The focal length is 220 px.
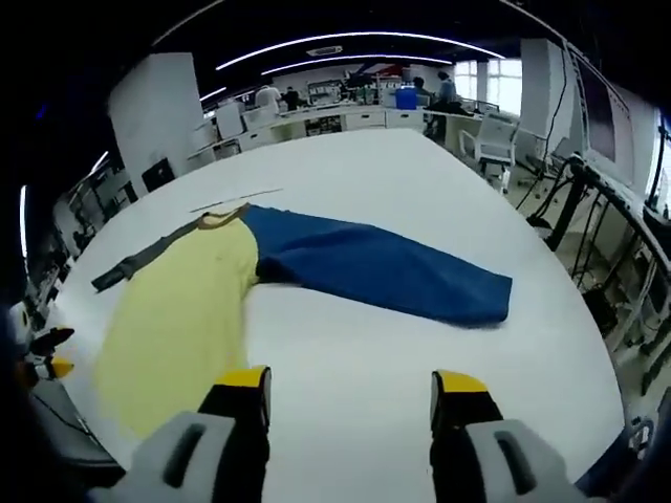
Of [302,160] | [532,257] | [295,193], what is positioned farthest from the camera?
[302,160]

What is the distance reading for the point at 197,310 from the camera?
0.23m

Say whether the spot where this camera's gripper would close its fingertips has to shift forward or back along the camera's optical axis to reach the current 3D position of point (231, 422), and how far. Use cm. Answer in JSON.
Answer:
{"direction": "back", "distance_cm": 7.5}

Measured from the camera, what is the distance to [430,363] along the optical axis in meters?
0.16

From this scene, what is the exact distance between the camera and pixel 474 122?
72.10 inches

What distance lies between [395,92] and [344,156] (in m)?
2.09

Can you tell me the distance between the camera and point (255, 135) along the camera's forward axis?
184.4 centimetres

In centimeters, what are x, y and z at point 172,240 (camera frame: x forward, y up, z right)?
(36.6, 6.2, -37.6)

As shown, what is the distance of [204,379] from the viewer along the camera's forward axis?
16.4cm

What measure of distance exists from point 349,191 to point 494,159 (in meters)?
2.05

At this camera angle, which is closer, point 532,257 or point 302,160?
point 532,257

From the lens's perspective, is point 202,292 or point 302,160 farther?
point 302,160

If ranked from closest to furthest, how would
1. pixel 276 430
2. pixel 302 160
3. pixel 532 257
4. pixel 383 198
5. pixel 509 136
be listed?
pixel 276 430, pixel 532 257, pixel 383 198, pixel 302 160, pixel 509 136

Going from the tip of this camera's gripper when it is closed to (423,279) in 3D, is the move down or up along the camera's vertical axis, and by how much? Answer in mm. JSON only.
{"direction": "up", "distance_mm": 45}

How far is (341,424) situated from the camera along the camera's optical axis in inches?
5.31

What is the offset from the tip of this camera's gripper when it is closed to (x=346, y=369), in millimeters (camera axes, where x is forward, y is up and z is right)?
(41, -27, -11)

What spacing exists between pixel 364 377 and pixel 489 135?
7.586ft

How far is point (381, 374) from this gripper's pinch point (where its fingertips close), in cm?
4.8

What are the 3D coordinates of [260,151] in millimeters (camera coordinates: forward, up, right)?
(838, 529, -387)

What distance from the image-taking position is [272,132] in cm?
188.0

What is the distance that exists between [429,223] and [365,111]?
2090mm

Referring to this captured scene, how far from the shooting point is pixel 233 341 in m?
0.19

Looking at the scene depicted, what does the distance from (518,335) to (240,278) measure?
314 mm

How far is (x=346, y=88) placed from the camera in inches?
170.80

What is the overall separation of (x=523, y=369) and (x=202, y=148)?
9.642 ft

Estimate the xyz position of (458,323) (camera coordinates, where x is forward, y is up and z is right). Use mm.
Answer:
(183, -50, 104)

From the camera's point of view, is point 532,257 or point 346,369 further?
point 532,257
